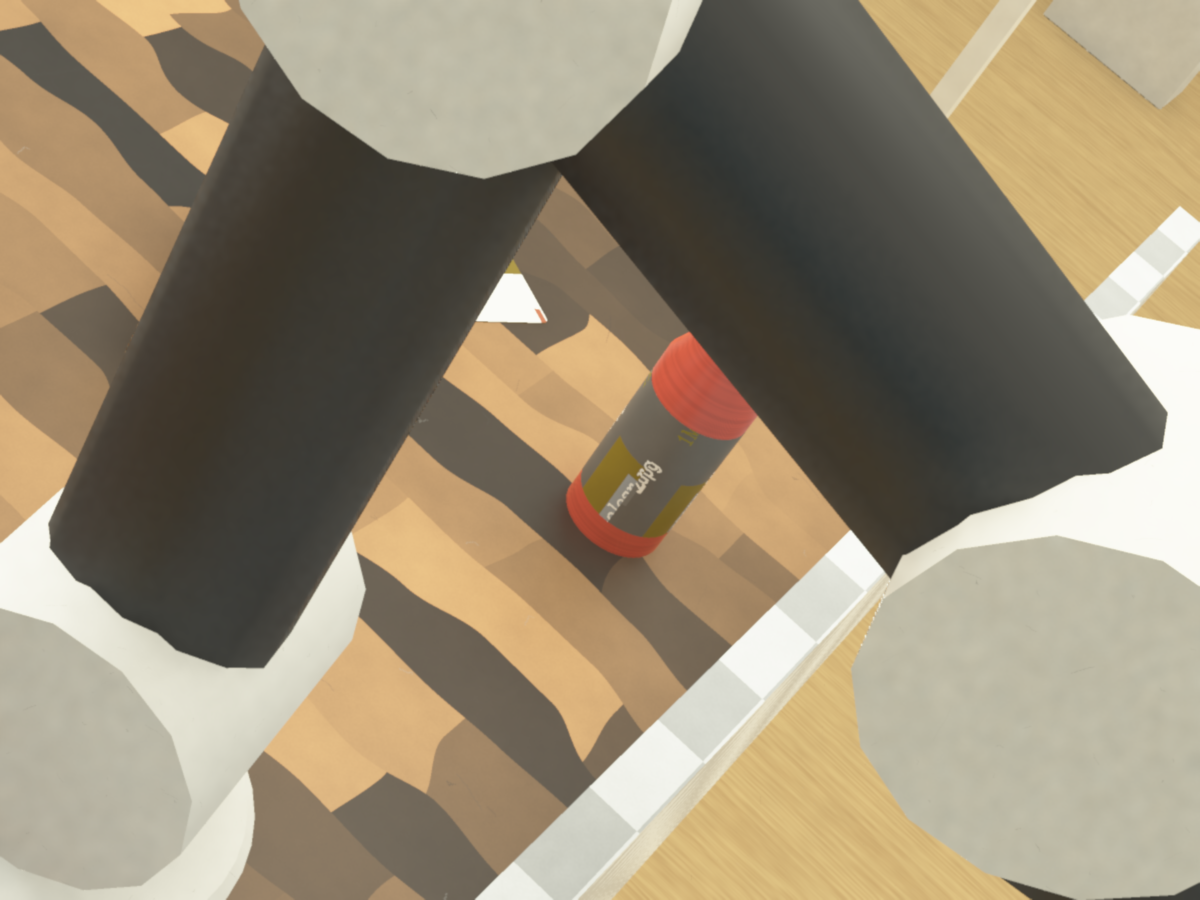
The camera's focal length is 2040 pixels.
1. the depth at the spot at (362, 661)? Give it in m. Digits only.
0.826
2. Which is nearer to us in this shot, the spot at (85, 791) or the bottle at (659, 452)?
spot at (85, 791)
3. Quick one: depth of the spot at (216, 693)? Give it in m. Digits only.
0.588
4. How far is the spot at (656, 393) from where the picture was taken? Give it in m. Digits only.
0.901
5. Where along the depth axis is the spot at (923, 63), counting from the camera? Give it in m. Digits only.
3.503
6. How far does the spot at (948, 838) lie from the point of view of this shot? Give it in m. Digits only.
0.500
7. Report the depth value at the spot at (1030, 714). Give it in m. Digits only.
0.473
8. how far away is the bottle at (659, 452) from the spot at (216, 693)
Give it in m. Digits only.
0.354
